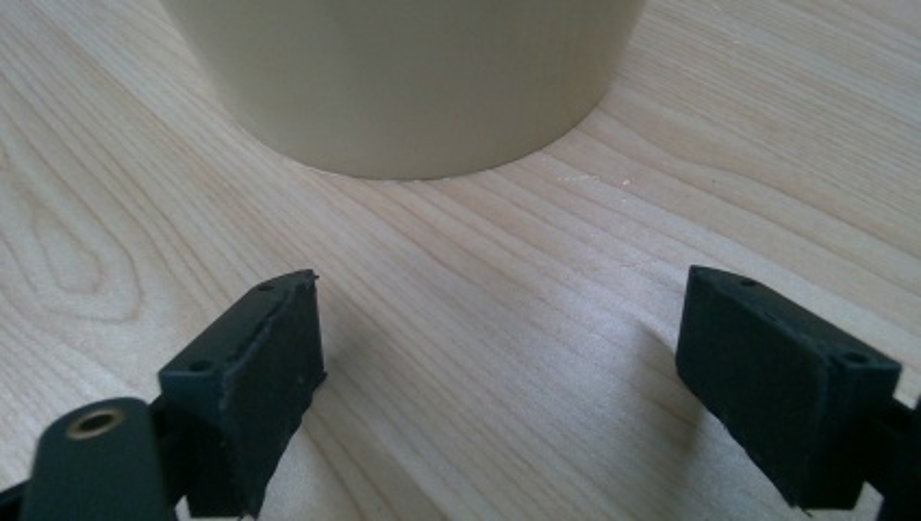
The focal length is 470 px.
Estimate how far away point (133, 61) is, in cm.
15.0
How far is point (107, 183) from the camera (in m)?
0.13
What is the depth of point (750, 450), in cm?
7.0
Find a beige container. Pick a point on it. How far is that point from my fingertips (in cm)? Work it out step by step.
Where the fingertips would meet: at (497, 287), depth ≈ 11.2 cm
Beige container: at (392, 90), depth ≈ 9.9 cm
Ahead = object depth - fingertip depth = 9.9 - 11.2 = -1.3 cm
Right of the fingertips ≈ -2.3 cm
Down from the fingertips ≈ -4.2 cm
Distance = sqrt(ahead^2 + right^2 + down^2) = sqrt((-1.3)^2 + (-2.3)^2 + (-4.2)^2) = 5.0 cm
